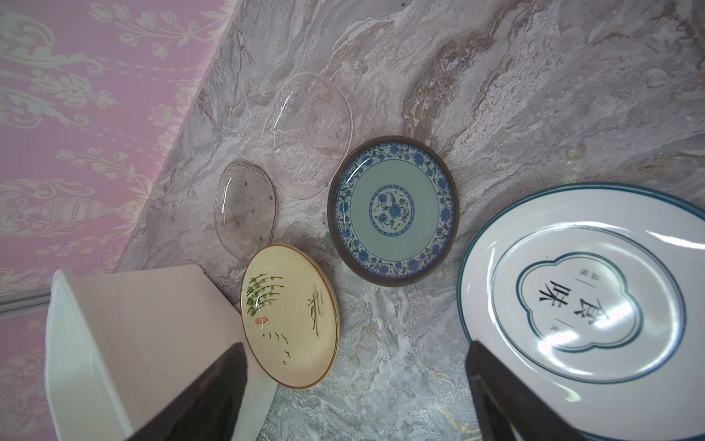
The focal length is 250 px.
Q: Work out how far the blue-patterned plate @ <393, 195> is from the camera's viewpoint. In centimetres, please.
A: It's about 28 cm away.
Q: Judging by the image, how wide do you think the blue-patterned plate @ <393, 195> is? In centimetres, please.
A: roughly 15 cm
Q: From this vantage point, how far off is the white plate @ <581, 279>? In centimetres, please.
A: That's 20 cm.
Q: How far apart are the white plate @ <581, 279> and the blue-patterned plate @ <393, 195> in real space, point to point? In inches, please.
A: roughly 7 in
